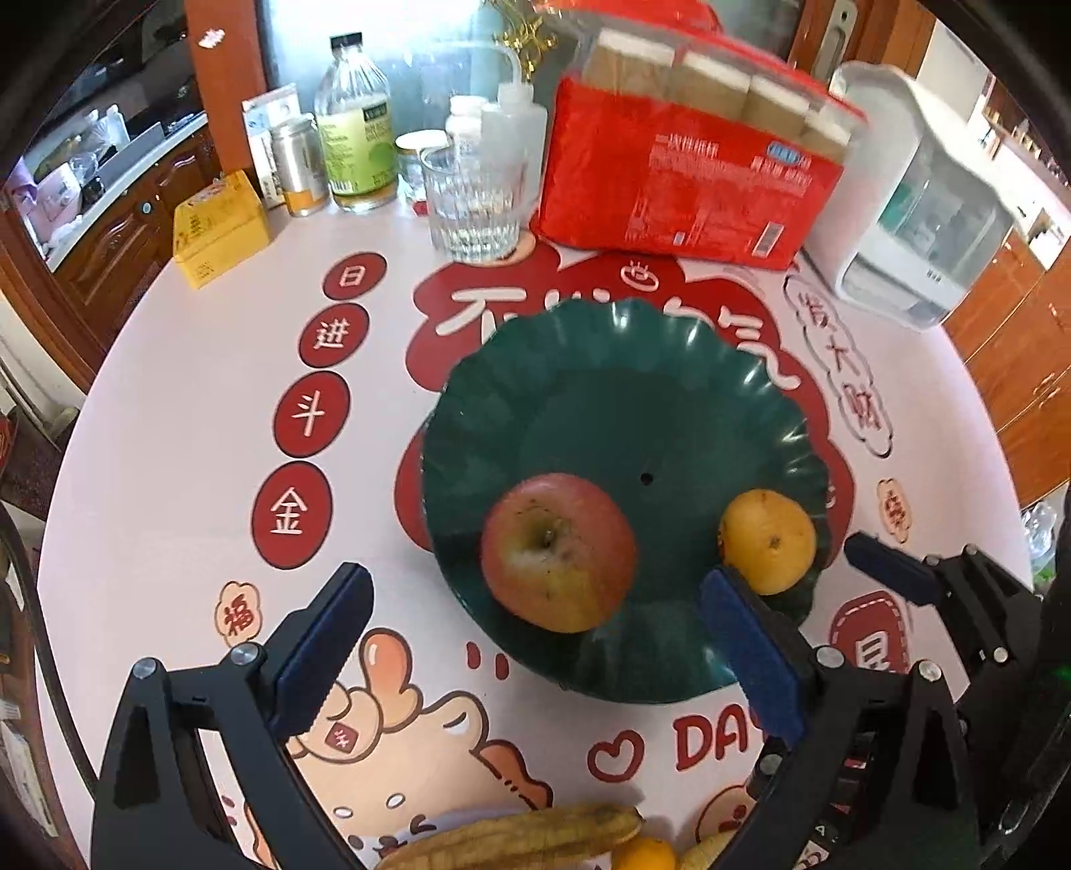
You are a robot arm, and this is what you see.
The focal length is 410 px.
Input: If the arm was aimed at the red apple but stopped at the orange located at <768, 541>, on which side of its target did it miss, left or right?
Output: Right.
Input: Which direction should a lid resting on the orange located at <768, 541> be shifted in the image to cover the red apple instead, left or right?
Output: Left.
